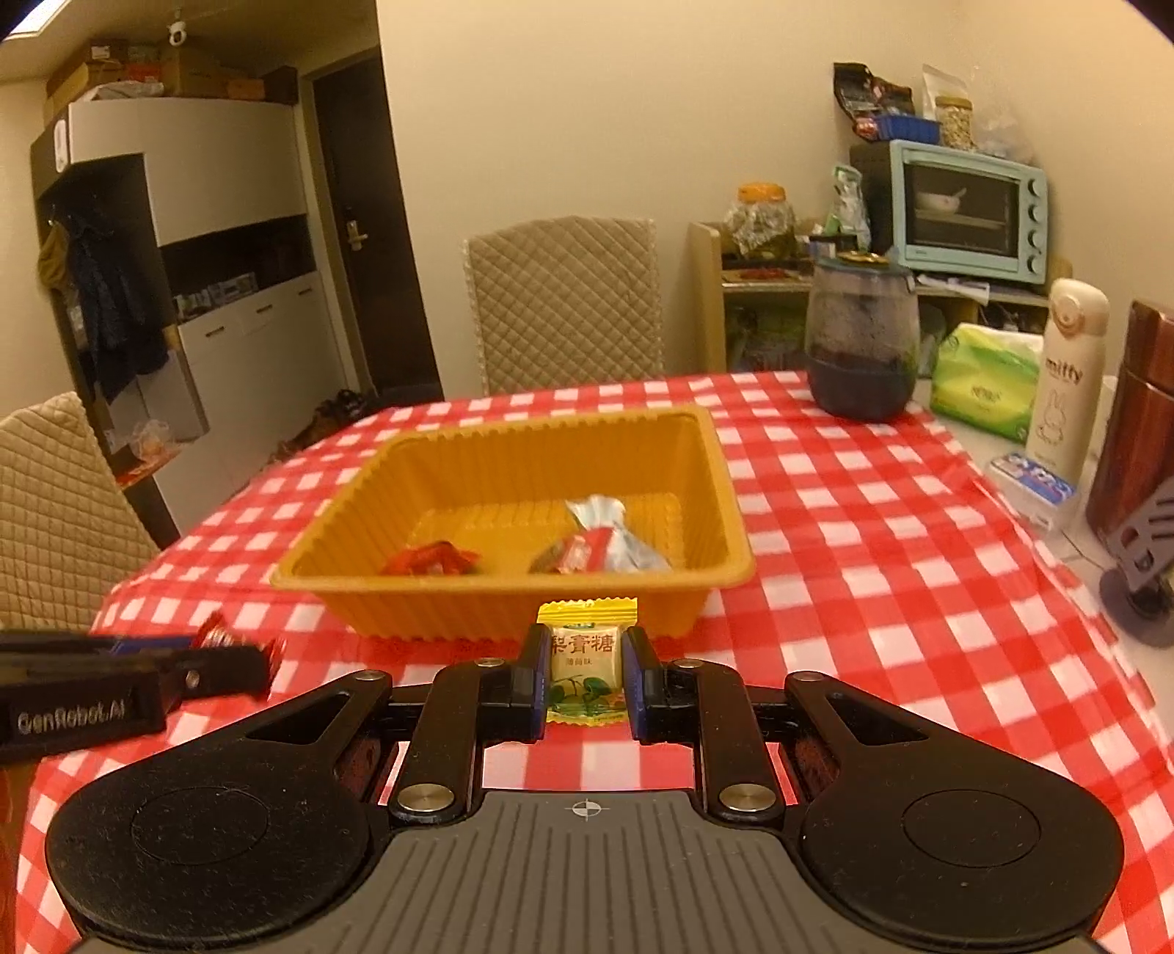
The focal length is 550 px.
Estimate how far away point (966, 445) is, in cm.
45.4
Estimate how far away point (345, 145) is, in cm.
245.8
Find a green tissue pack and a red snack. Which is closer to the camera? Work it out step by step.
Green tissue pack: pixel (988, 372), depth ≈ 45.6 cm
Red snack: pixel (438, 558), depth ≈ 36.0 cm
Comparison: 36.0 < 45.6
Answer: red snack
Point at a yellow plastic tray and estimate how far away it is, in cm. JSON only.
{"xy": [486, 488], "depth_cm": 45.1}
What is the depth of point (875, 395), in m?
0.481
